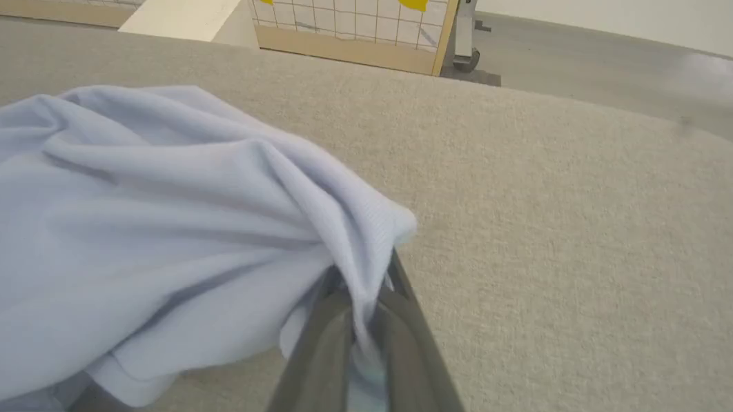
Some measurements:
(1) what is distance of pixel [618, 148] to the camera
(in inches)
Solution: Maybe 11.7 in.
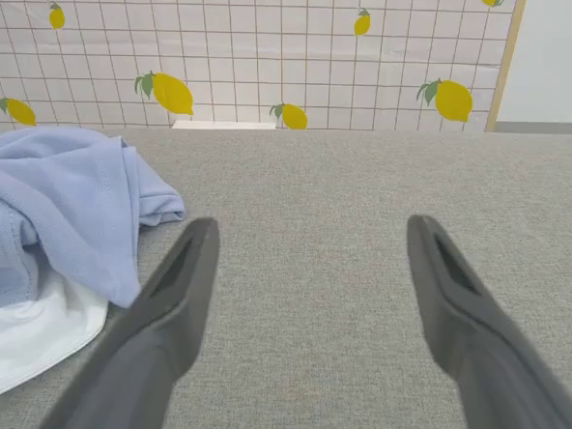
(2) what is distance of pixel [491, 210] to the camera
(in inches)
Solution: Maybe 14.0 in.
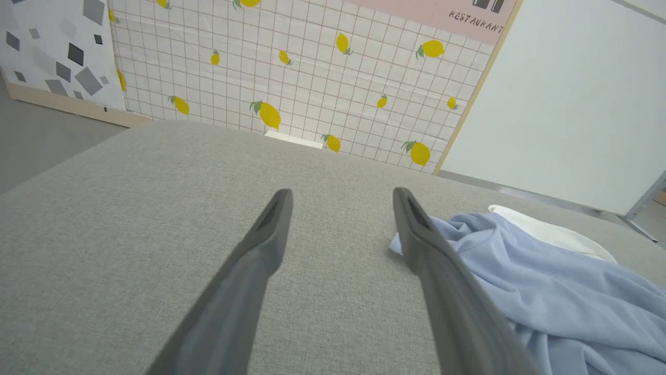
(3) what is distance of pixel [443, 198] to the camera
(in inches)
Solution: Maybe 15.9 in.
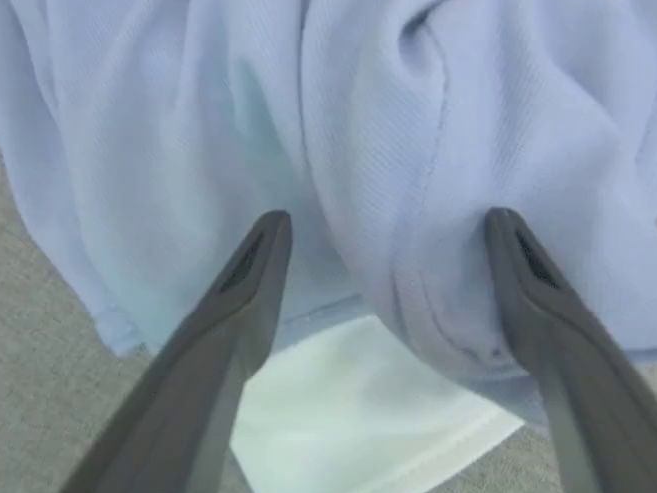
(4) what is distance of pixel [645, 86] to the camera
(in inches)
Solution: Maybe 4.2 in.
